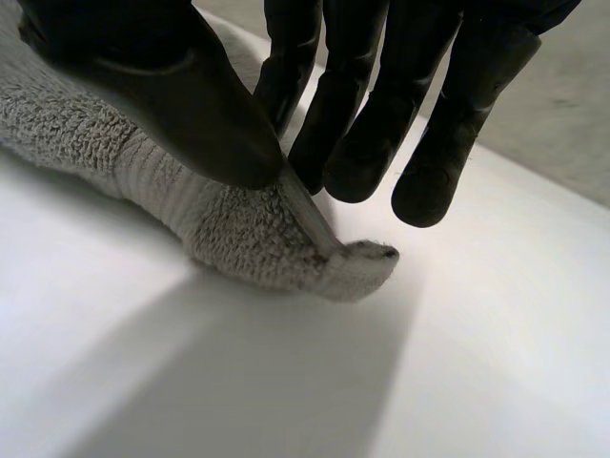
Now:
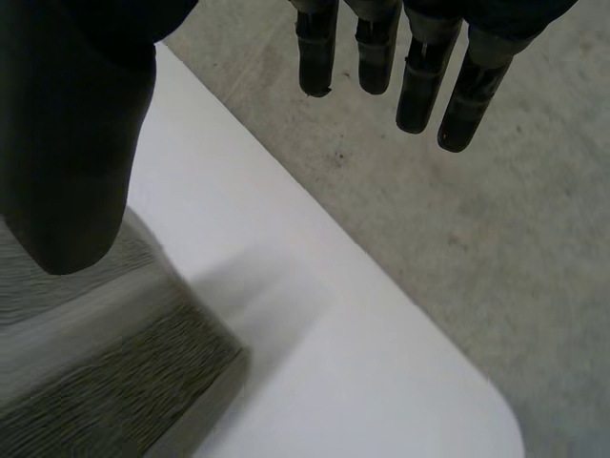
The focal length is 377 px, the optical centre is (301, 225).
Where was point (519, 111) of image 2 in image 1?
out of view
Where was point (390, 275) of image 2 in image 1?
[506, 156]
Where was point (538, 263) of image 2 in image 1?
out of view
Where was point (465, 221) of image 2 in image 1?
[567, 81]
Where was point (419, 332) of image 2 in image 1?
[552, 191]
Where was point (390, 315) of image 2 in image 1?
[521, 181]
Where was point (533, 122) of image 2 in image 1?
out of view
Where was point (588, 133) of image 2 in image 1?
out of view
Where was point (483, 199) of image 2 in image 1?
[581, 54]
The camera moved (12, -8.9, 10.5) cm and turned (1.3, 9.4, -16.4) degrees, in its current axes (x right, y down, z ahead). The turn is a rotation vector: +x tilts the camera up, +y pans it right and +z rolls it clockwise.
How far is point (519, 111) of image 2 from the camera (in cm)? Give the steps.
In image 1: out of view, so can't triangulate
Depth by eye ~ 46.3 cm
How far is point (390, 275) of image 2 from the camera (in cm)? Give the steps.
In image 1: (506, 156)
Lens distortion: small
With the camera's turn undone = (506, 156) rotated by (-1.3, -9.4, 16.4) degrees = (441, 217)
Shift in y = 217 - 275 = -58 px
Pixels from centre = 217 - 225 = -8 px
Depth = (focal length * move down - pixels from centre * move ahead) / shift = (377 * (-8.9) - (-8) * 10.5) / (-58) = (-3355.3 - (-84)) / (-58) = -3271.3 / (-58) = 56.4 cm
